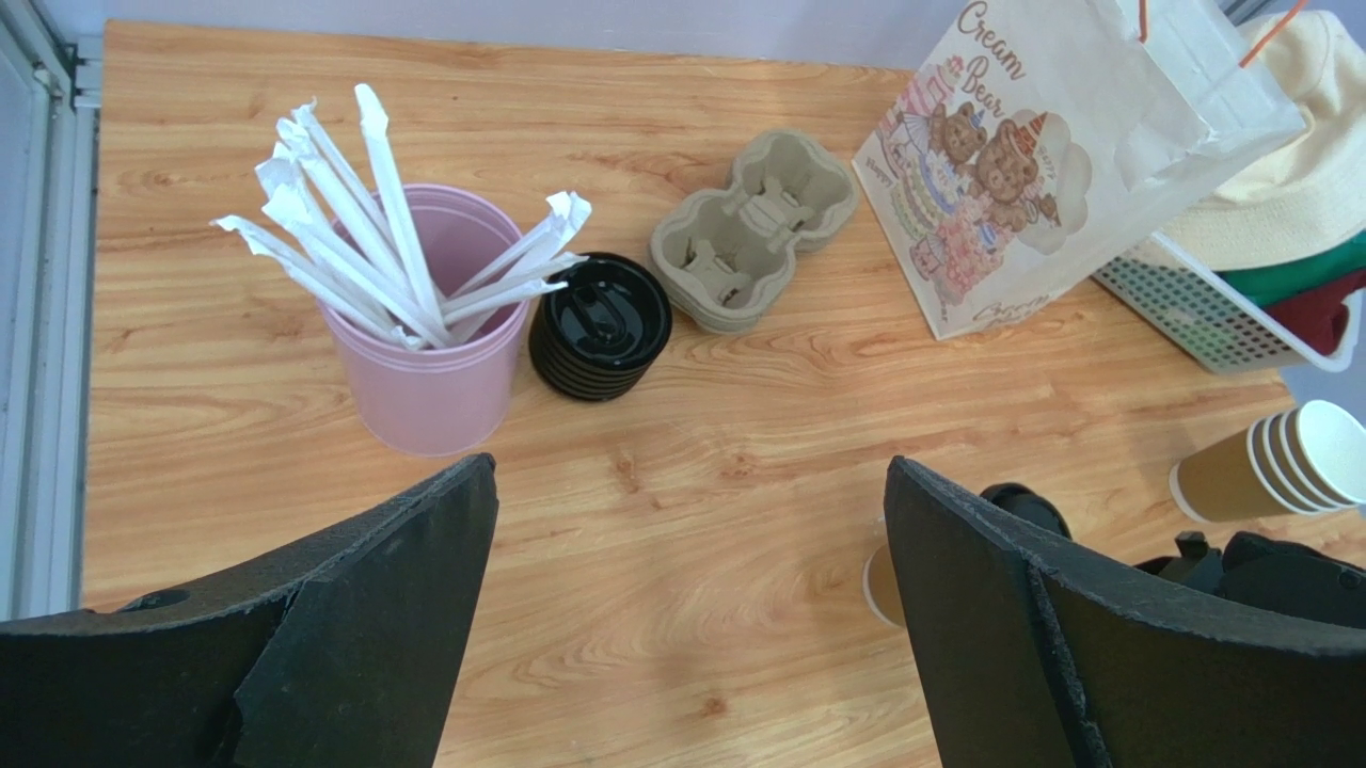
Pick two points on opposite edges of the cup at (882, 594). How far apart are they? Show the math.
Actual size ≈ 5.2 cm
Edge pixels: (873, 555), (889, 624)
Apparent size = √((889 - 873)² + (624 - 555)²) = 71 px
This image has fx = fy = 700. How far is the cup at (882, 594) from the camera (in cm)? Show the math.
Depth = focal length × actual size / apparent size = 700 × 5.2 / 71 = 51.3 cm
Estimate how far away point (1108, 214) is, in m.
0.48
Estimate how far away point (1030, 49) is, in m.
0.51
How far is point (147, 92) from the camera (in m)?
0.51
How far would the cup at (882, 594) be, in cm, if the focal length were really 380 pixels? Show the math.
Depth = focal length × actual size / apparent size = 380 × 5.2 / 71 = 27.8 cm
